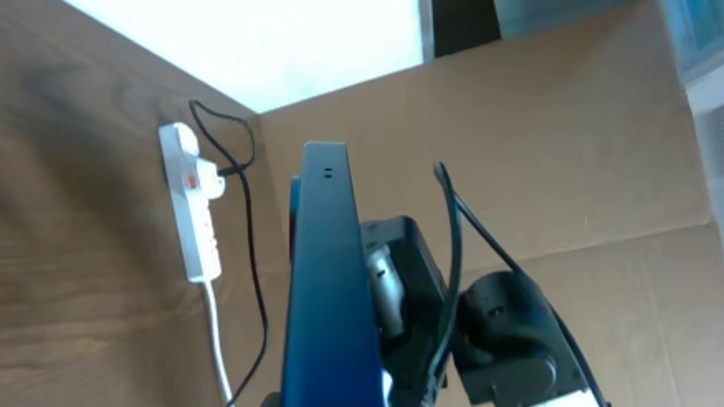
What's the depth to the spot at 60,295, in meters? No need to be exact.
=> about 0.43 meters
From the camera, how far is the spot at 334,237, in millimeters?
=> about 105 millimeters
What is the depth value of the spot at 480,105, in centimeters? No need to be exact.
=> about 102 centimeters
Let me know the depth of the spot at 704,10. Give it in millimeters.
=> about 2721 millimeters
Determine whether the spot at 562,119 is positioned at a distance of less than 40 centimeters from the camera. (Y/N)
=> N
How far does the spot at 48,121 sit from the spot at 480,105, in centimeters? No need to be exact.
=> about 75 centimeters
